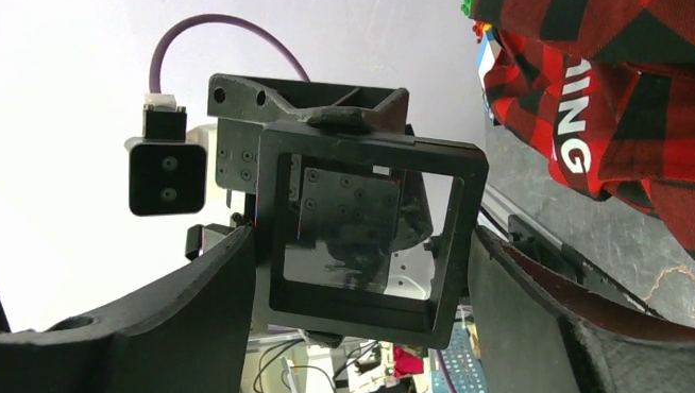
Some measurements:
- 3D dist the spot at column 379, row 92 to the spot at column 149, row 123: 13 cm
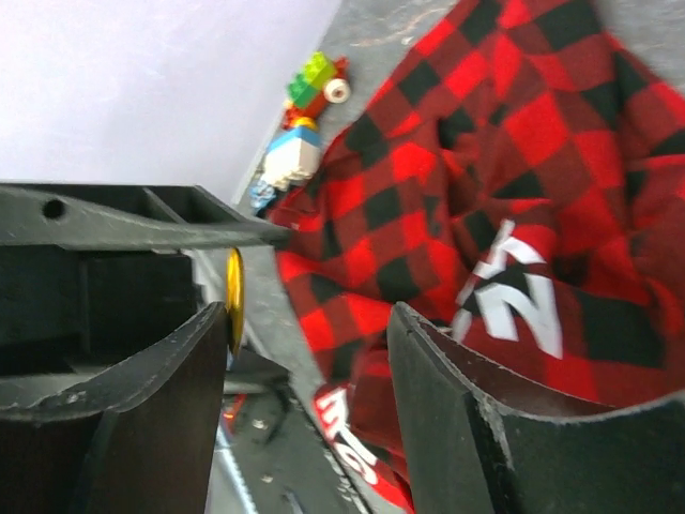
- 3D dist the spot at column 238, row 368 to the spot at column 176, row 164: 62 cm
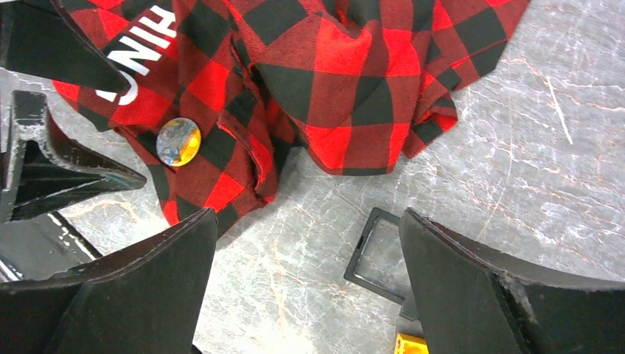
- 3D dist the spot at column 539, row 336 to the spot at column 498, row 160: 28 cm
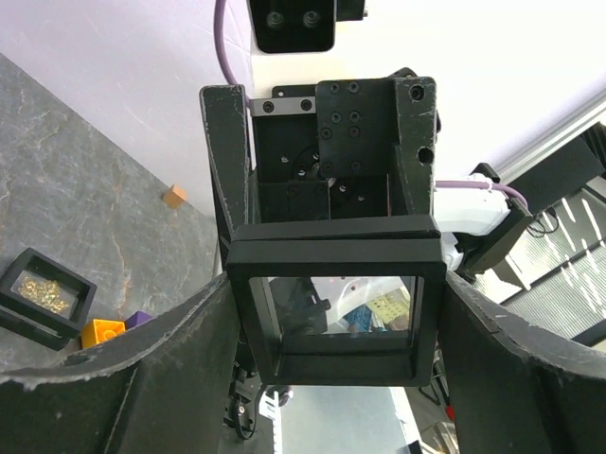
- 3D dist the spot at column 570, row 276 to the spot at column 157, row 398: 468 cm
